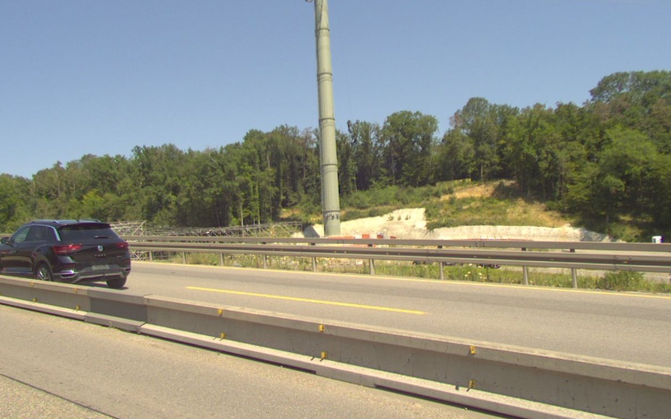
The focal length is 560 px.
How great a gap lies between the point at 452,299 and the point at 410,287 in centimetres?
181

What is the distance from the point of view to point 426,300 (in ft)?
32.3

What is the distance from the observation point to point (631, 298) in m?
9.77

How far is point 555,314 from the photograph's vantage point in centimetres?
818

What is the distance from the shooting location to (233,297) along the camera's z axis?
1069 cm

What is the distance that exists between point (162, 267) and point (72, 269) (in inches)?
65.2

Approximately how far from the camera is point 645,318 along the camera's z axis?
802cm

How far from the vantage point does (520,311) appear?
8791 mm

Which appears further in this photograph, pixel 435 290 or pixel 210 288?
pixel 210 288

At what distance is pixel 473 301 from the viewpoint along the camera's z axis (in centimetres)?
968

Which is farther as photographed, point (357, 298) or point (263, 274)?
point (263, 274)

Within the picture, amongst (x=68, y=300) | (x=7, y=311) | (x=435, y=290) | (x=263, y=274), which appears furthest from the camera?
(x=263, y=274)

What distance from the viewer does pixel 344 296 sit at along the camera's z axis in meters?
10.5

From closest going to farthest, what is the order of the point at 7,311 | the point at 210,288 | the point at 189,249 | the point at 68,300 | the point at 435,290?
the point at 68,300, the point at 7,311, the point at 435,290, the point at 210,288, the point at 189,249

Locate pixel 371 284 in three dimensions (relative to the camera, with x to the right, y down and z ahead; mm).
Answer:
(761, 1585, 12194)

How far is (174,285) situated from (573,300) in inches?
328

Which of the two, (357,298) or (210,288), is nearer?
(357,298)

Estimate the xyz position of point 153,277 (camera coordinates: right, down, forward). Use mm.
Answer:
(-3623, 1314, 10914)

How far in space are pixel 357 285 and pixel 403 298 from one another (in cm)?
203

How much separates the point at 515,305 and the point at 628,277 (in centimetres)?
396

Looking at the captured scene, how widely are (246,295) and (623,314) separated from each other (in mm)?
6341

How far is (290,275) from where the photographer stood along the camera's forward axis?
1433 centimetres

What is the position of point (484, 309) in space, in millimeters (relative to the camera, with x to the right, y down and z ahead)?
(2296, 1507, 8834)
